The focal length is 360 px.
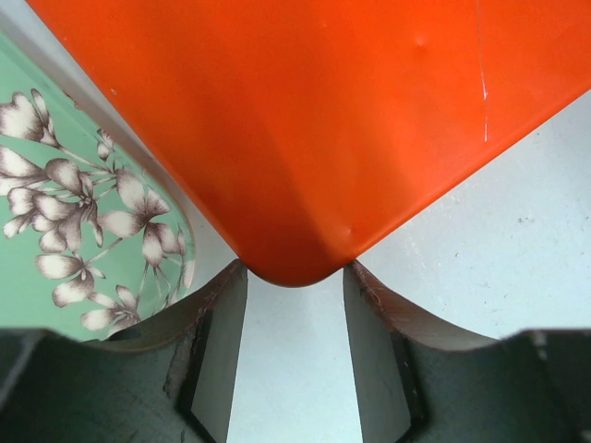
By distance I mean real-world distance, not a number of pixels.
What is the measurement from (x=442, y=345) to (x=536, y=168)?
0.18 meters

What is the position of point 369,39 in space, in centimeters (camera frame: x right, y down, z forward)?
(2.4, -6.3, 12.1)

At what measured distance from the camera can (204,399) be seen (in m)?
0.08

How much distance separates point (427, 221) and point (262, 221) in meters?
0.10

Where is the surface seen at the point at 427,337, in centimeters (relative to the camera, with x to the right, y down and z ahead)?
(2.5, 2.2, 7.0)

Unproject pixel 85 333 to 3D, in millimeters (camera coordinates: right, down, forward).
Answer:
(-118, 61, 198)

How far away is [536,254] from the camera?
20.1cm

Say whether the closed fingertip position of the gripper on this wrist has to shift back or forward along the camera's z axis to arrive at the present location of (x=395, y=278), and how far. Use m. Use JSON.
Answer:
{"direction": "forward", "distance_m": 0.051}

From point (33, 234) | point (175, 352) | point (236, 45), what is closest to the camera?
point (175, 352)

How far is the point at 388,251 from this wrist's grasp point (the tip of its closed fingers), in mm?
71

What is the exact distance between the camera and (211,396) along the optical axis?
3.51 inches

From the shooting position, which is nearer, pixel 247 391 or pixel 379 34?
pixel 379 34

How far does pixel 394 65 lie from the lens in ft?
0.40

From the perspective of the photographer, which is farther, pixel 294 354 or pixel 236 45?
pixel 294 354

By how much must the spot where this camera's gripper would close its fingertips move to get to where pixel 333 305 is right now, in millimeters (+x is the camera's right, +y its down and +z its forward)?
(21, 28, 52)

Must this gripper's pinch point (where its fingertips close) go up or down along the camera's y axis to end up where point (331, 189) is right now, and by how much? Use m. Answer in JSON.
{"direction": "up", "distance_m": 0.030}

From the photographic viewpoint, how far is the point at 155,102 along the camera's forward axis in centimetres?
12.4

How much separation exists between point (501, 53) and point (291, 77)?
2.90 inches

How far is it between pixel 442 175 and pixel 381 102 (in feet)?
0.11

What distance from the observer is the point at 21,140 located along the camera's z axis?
18.3 cm

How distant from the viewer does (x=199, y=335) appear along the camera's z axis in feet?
0.26

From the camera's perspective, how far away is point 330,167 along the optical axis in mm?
129

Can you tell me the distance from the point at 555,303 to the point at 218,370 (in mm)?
201

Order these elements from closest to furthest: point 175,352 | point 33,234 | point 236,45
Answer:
point 175,352
point 236,45
point 33,234

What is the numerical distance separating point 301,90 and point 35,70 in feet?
0.48

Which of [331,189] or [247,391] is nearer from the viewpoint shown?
[331,189]

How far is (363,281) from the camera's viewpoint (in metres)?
0.11
